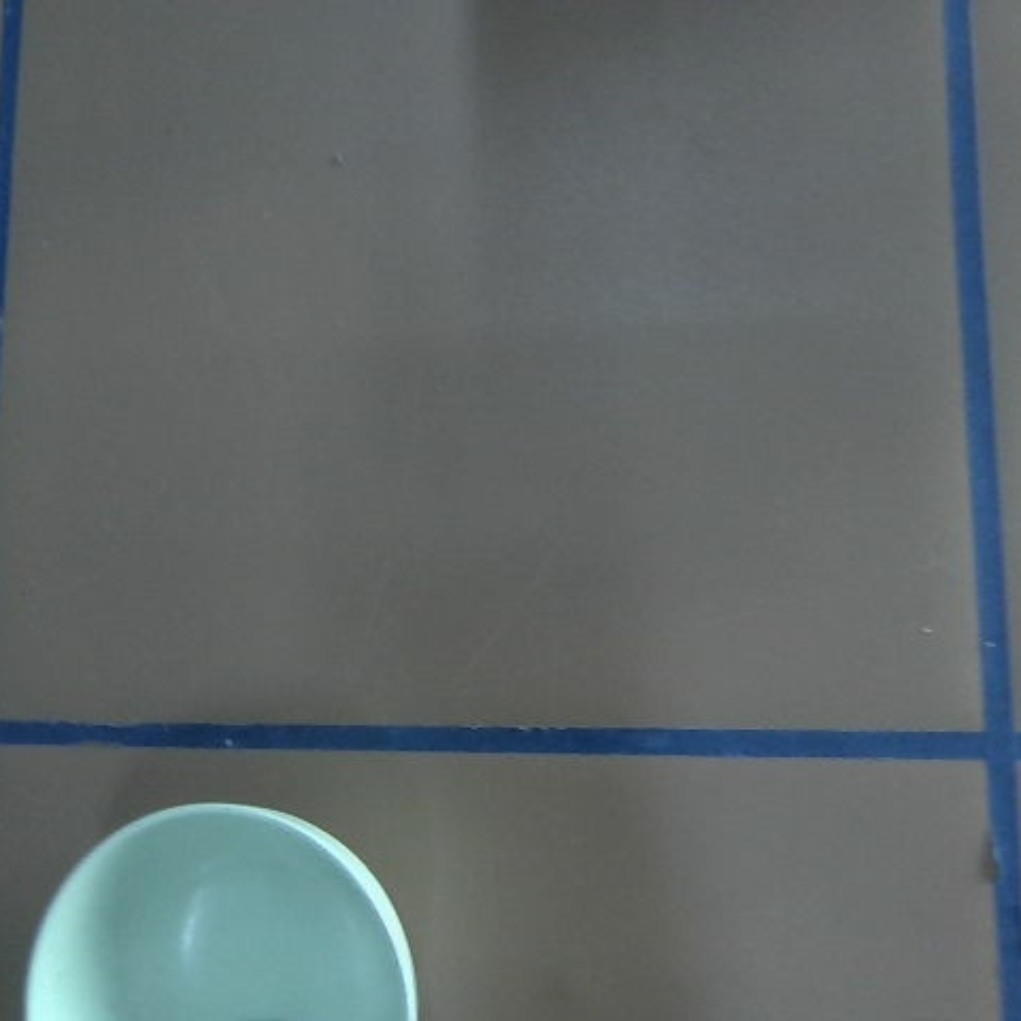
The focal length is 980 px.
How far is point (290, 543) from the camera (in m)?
0.398
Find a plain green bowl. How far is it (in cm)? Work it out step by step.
Position in the image: (211, 913)
Edges: (47, 912), (394, 912)
Size in the image = 394 − 47 = 347 px
True size ≈ 12.3 cm
Distance = focal length × true size ÷ size in the image = 980 × 12.3 ÷ 347 = 34.7 cm
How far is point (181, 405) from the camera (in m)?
0.411
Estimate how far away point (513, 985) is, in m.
0.369
